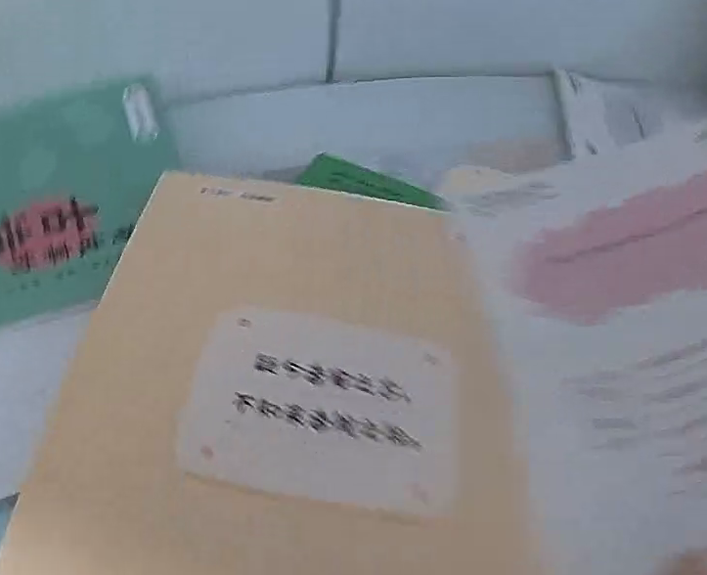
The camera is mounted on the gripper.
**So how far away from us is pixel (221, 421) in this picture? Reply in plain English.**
The range from the camera to pixel (221, 421) is 17.6 cm.

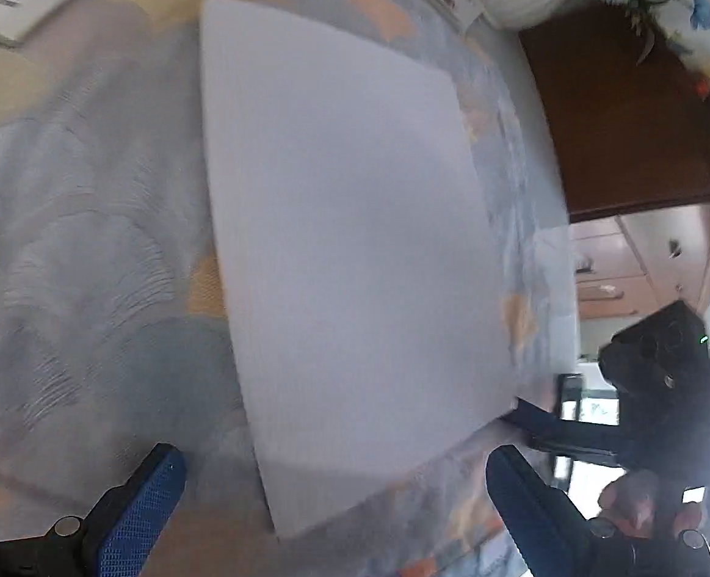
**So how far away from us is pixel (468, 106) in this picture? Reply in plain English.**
The range from the camera to pixel (468, 106) is 26.0 cm.

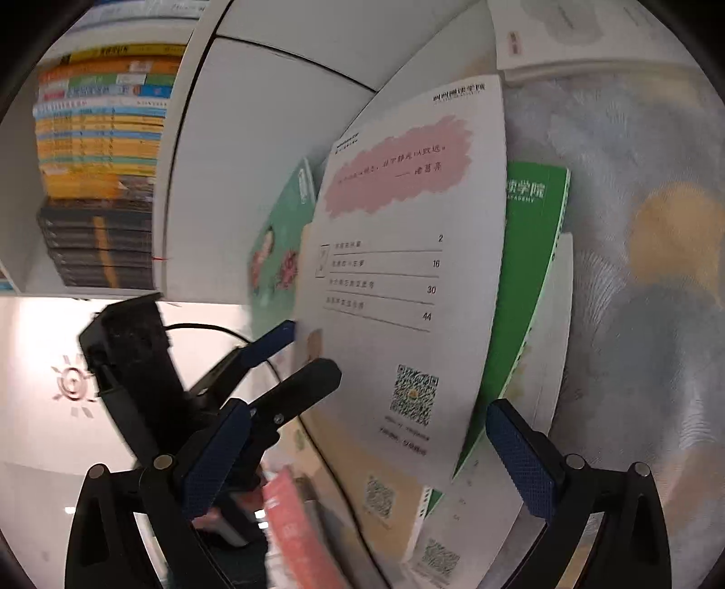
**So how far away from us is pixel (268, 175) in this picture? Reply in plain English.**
The range from the camera to pixel (268, 175) is 31.5 cm.

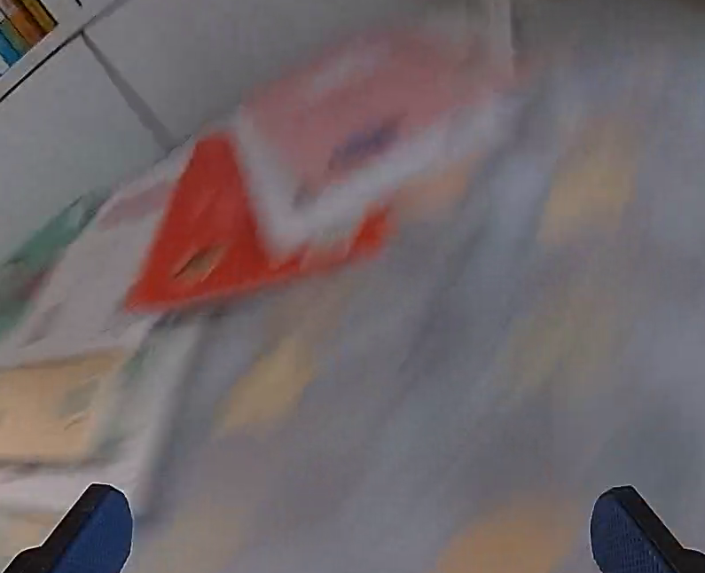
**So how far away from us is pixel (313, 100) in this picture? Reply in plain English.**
The range from the camera to pixel (313, 100) is 44.5 cm.

